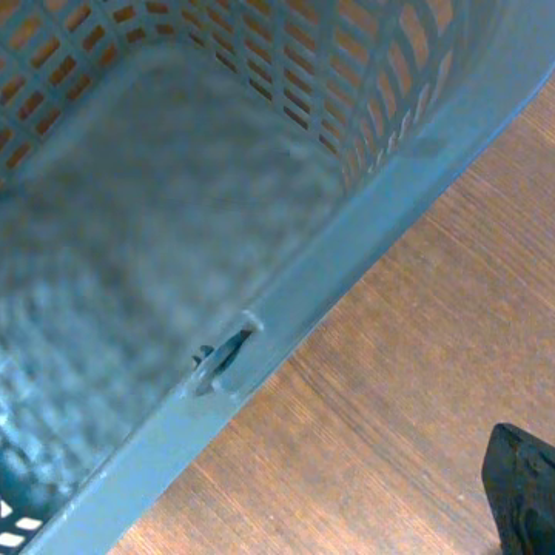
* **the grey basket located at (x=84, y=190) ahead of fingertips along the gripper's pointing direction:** 330 mm.
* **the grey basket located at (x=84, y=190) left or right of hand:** Left.
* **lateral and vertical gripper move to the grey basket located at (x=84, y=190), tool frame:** Left by 131 mm / down by 44 mm.
